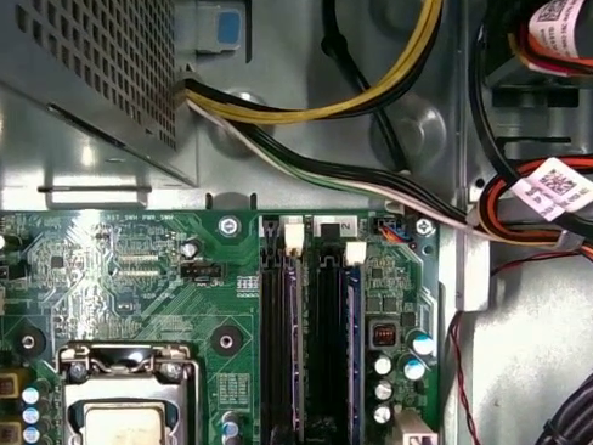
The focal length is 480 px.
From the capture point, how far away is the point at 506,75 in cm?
17.7

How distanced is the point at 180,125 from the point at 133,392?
98 mm

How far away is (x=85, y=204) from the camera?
0.597ft

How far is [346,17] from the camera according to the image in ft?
0.640

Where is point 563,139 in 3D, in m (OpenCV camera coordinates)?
(0.103, -0.032, 0.191)

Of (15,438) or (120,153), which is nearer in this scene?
(120,153)

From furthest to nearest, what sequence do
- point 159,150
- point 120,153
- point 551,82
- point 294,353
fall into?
point 551,82
point 294,353
point 159,150
point 120,153

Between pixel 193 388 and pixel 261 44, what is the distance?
0.136 metres

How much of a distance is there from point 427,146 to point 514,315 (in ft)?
0.258

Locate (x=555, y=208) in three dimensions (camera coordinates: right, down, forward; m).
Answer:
(0.063, -0.003, 0.119)

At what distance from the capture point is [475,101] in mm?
128

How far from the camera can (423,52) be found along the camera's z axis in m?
0.132

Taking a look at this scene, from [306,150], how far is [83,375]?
4.75 inches

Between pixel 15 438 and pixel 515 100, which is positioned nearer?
pixel 15 438

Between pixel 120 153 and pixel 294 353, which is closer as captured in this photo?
pixel 120 153

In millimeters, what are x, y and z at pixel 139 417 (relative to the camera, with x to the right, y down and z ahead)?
(-58, 72, 172)

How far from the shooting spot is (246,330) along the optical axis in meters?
0.180

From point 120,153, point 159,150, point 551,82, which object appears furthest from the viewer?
point 551,82

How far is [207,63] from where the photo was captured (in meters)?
0.193

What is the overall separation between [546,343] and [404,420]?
7.6 cm

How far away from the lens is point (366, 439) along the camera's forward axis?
0.170 m

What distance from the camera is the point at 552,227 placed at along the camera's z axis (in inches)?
6.59

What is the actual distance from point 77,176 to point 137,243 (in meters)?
0.038
